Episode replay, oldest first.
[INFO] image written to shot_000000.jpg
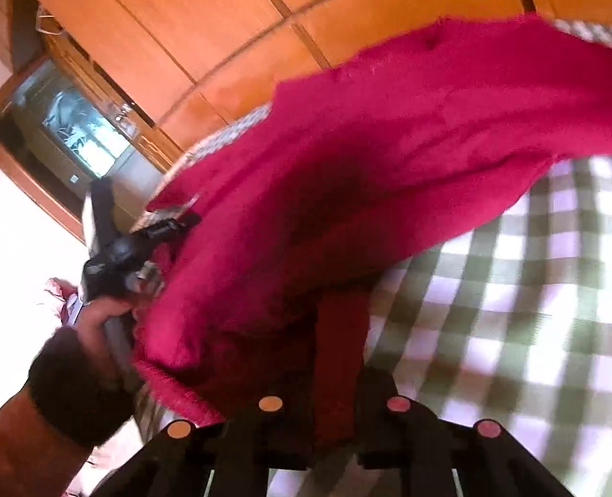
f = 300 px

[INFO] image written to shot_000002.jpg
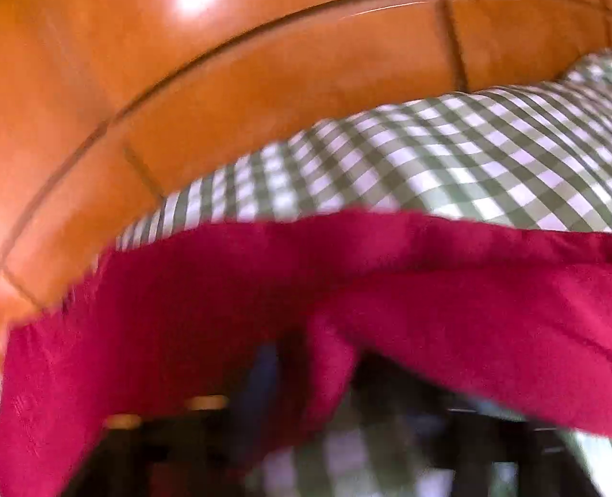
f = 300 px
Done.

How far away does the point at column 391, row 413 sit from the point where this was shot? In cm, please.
around 9.5 centimeters

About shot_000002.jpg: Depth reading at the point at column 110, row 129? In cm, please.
around 26.7 centimeters

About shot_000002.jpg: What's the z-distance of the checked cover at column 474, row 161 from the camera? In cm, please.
around 17.5 centimeters

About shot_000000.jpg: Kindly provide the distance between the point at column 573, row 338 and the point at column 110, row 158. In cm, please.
around 315.7 centimeters

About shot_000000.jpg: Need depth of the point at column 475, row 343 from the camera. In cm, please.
around 11.1 centimeters

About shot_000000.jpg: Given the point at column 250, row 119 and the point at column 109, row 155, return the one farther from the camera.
the point at column 109, row 155

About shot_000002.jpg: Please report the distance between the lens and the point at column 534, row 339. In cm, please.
around 6.3 centimeters

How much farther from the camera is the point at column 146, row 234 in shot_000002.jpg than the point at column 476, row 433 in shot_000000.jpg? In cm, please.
24.2 centimeters

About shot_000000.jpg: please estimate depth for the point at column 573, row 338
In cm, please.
around 8.0 centimeters

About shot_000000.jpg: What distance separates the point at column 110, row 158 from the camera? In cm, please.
around 231.4 centimeters

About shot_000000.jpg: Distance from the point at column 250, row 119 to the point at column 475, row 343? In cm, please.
around 57.7 centimeters

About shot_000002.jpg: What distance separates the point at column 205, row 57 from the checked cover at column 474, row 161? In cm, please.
around 26.8 centimeters

